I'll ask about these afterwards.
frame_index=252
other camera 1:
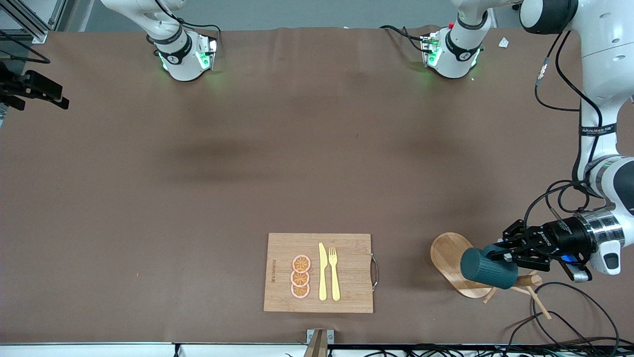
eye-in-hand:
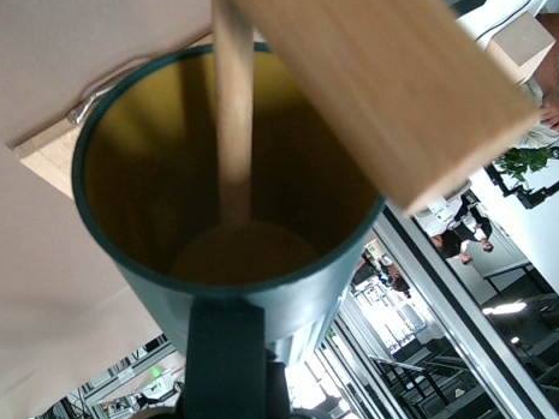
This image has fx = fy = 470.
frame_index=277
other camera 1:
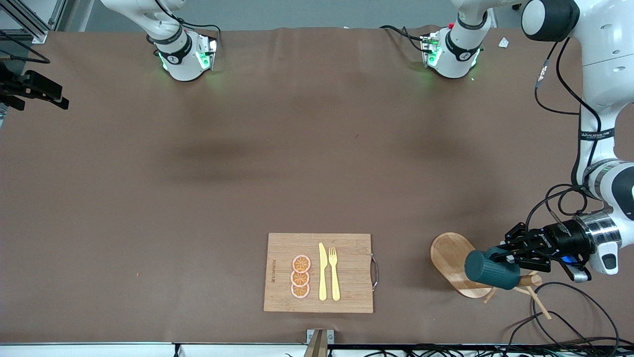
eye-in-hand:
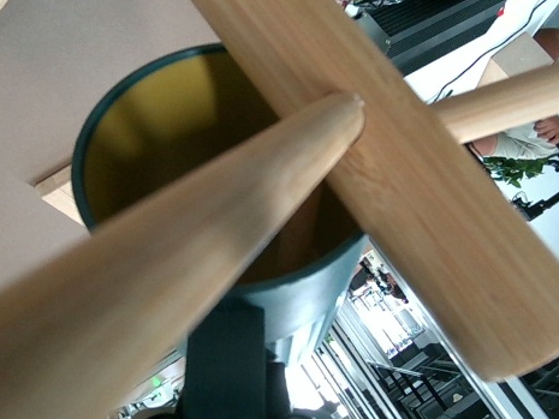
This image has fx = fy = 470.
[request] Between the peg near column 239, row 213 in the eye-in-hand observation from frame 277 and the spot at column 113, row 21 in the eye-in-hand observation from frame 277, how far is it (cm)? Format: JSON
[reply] {"answer_cm": 34.0}
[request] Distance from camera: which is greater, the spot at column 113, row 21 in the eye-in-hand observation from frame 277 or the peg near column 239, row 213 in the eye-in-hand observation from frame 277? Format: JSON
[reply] {"answer": "spot at column 113, row 21 in the eye-in-hand observation from frame 277"}
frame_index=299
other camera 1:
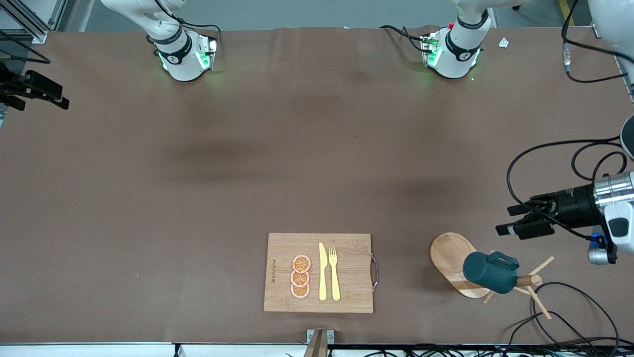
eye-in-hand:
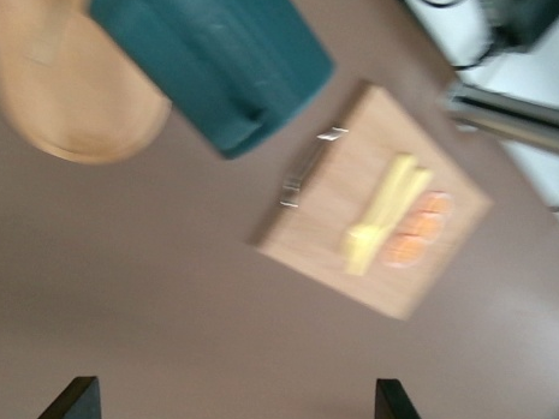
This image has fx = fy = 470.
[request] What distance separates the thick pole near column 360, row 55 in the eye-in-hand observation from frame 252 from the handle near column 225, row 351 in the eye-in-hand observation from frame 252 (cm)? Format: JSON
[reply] {"answer_cm": 6.7}
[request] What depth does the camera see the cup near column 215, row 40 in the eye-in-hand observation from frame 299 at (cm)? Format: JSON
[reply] {"answer_cm": 20.5}
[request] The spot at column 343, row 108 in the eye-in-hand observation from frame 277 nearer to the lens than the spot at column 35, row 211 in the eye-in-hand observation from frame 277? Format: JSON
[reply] {"answer": true}
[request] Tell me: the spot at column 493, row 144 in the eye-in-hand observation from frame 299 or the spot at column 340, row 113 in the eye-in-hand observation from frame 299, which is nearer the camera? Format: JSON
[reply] {"answer": "spot at column 340, row 113 in the eye-in-hand observation from frame 299"}
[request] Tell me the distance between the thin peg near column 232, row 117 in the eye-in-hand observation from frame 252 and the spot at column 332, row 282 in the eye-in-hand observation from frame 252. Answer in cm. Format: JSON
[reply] {"answer_cm": 4.8}
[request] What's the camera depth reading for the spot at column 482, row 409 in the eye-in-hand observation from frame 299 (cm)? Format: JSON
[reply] {"answer_cm": 112.7}
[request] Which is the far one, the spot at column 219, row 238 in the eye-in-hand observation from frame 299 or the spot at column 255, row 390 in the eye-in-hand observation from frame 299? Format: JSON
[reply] {"answer": "spot at column 255, row 390 in the eye-in-hand observation from frame 299"}
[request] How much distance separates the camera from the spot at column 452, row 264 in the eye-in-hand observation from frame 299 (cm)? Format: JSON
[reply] {"answer_cm": 80.2}
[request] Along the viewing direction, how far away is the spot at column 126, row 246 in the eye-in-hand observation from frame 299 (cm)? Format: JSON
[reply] {"answer_cm": 49.1}
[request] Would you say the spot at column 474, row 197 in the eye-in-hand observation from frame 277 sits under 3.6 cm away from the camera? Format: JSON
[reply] {"answer": false}
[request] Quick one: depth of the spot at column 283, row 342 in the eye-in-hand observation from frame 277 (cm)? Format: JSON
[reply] {"answer_cm": 12.4}
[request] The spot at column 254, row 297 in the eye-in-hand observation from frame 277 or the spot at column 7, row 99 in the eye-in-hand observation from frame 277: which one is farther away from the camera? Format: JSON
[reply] {"answer": "spot at column 7, row 99 in the eye-in-hand observation from frame 277"}
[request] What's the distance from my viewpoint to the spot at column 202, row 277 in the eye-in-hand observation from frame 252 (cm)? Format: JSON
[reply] {"answer_cm": 18.2}
